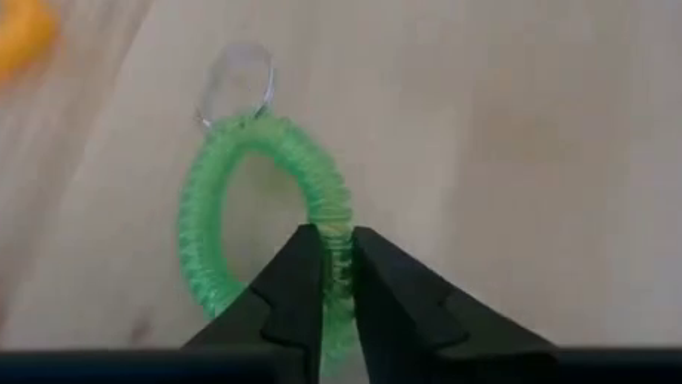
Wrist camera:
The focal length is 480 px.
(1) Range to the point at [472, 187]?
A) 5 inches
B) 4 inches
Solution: A
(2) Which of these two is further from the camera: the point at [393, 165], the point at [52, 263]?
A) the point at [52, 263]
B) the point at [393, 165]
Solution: B
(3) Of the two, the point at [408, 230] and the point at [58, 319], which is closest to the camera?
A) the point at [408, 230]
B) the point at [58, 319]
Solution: B
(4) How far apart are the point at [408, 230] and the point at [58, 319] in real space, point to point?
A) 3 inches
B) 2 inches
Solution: A
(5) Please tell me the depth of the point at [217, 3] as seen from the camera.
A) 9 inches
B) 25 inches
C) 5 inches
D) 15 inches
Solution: C
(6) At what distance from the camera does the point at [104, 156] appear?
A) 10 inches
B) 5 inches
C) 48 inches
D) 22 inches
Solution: B
